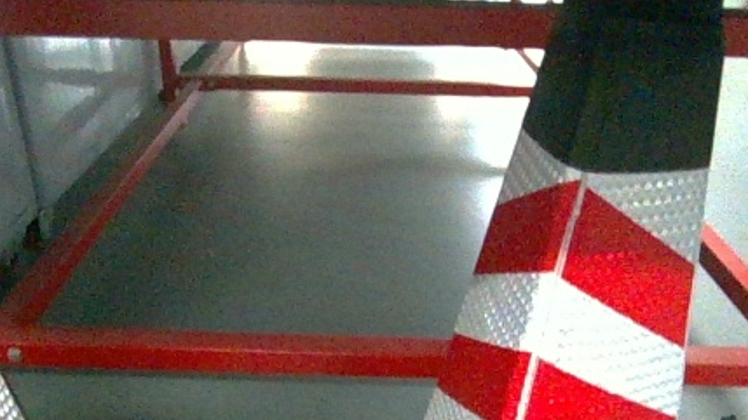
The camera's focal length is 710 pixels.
Grasp planning: width of the red strip at (621,265)? A rough figure will do. Reply in plain English.
Maybe 56mm.

Along the viewing direction, how far away is the red strip at (621,265)? A rough figure will do. Reply in plain English.
That's 482mm.

